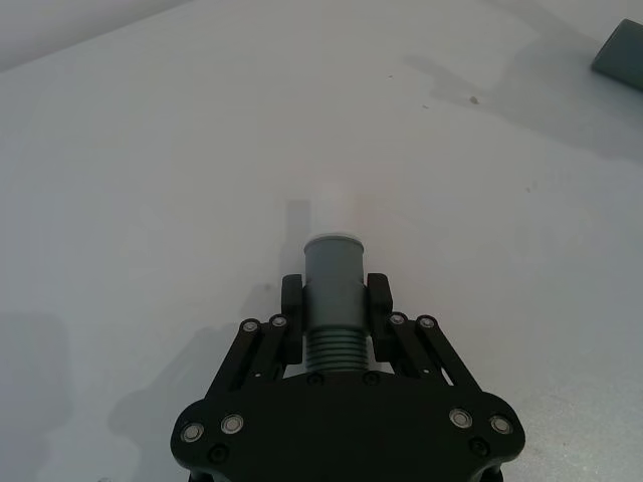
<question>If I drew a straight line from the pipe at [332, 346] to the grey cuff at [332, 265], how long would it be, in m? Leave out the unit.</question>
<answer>0.03</answer>
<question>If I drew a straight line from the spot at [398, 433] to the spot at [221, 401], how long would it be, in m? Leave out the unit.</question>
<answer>0.05</answer>
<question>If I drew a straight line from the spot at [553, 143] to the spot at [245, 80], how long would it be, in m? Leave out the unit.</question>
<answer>0.18</answer>
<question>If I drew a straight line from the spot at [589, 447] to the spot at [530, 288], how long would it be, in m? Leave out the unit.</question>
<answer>0.07</answer>
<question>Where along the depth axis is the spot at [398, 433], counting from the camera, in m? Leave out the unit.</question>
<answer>0.09</answer>
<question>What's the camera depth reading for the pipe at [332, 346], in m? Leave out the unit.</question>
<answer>0.15</answer>
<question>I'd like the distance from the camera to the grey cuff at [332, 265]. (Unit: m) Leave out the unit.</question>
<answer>0.16</answer>
